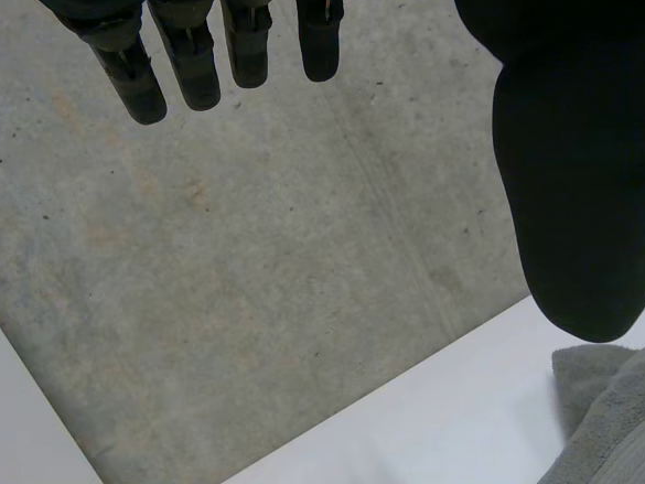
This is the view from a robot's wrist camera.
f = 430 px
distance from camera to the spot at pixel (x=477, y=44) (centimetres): 68.6
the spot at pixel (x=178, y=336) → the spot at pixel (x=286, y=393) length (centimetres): 18.7
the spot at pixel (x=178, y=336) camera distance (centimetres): 64.9
